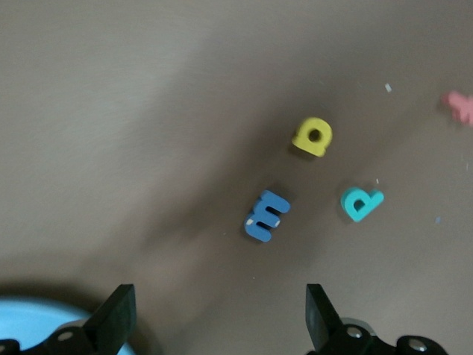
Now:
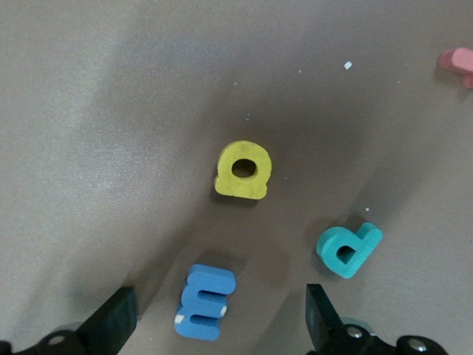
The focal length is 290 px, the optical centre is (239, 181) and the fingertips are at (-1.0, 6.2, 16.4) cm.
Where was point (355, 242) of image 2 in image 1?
[366, 198]
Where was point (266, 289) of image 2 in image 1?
[305, 217]
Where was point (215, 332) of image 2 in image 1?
[268, 236]
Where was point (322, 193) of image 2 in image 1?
[353, 163]
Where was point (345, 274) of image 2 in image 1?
[356, 218]
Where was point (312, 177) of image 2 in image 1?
[351, 151]
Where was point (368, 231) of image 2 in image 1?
[376, 193]
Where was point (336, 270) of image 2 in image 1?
[351, 214]
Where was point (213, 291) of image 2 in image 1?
[275, 208]
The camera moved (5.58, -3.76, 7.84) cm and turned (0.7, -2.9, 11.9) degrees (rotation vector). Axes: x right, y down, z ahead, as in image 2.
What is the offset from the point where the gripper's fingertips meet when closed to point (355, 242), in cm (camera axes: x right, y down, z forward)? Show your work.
Match in image 1: (366, 198)
Lens distortion: small
Corrected for the turn = (366, 198) rotated by (-0.7, 2.9, -11.9) degrees = (385, 173)
Parallax in y = 173 - 242 = -69 px
Pixels from centre = 173 - 181 = -8 px
Depth = (focal length * move down - pixels from centre * move ahead) / parallax = (290 * (-3.76) - (-8) * 7.84) / (-69) = (-1090.4 - (-62.72)) / (-69) = -1027.68 / (-69) = 14.9 cm
Right of the camera = (x - centre x) * depth / focal length = (355 - 239) * 14.9 / 290 = 6.0 cm
Down from the camera = (y - centre y) * depth / focal length = (242 - 181) * 14.9 / 290 = 3.1 cm
Offset = (right, down, depth) - fingertips = (6.0, 3.1, 14.9) - (-1.0, 6.2, 16.4) = (7.0, -3.1, -1.5) cm
Between the fingers? no
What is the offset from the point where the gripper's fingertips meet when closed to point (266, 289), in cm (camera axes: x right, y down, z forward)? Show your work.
Match in image 1: (305, 217)
Lens distortion: small
Corrected for the turn = (305, 217) rotated by (-0.7, 2.9, -11.9) degrees = (327, 205)
Parallax in y = 205 - 289 = -84 px
Pixels from centre = 205 - 181 = 24 px
Depth = (focal length * move down - pixels from centre * move ahead) / parallax = (290 * (-3.76) - 24 * 7.84) / (-84) = (-1090.4 - 188.16) / (-84) = -1278.56 / (-84) = 15.2 cm
Right of the camera = (x - centre x) * depth / focal length = (266 - 239) * 15.2 / 290 = 1.4 cm
Down from the camera = (y - centre y) * depth / focal length = (289 - 181) * 15.2 / 290 = 5.7 cm
Offset = (right, down, depth) - fingertips = (1.4, 5.7, 15.2) - (-1.0, 6.2, 16.4) = (2.4, -0.5, -1.2) cm
Between the fingers? maybe
